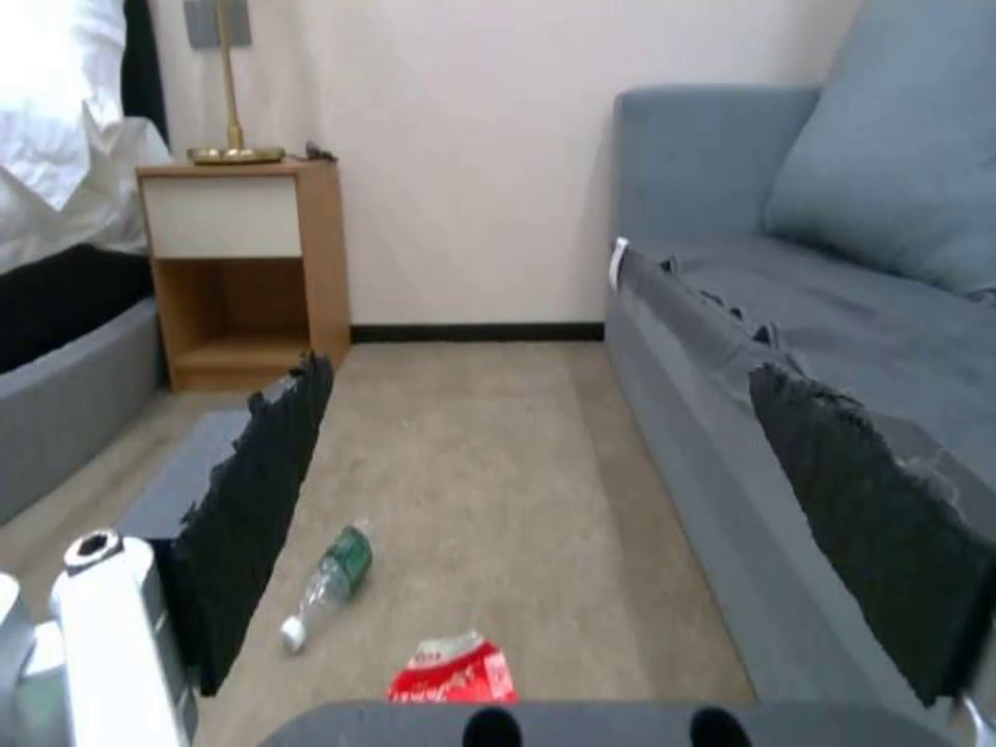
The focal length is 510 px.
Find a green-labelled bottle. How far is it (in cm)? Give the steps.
Pixel: (330, 584)
Edge pixels: (310, 579), (346, 603)
Size in pixels = sqrt((346 - 310)^2 + (603 - 579)^2) = 43 px
Actual size ≈ 5.9 cm
Distance = focal length * actual size / size in pixels = 510 * 5.9 / 43 = 70.0 cm
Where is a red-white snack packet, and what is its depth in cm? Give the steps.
Pixel: (453, 671)
Edge pixels: (406, 666), (508, 666)
Size in pixels = 508 - 406 = 102 px
Actual size ≈ 12.4 cm
Distance = focal length * actual size / size in pixels = 510 * 12.4 / 102 = 62.0 cm
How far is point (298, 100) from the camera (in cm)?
148.3
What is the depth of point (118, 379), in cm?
112.1
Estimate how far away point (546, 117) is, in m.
1.483
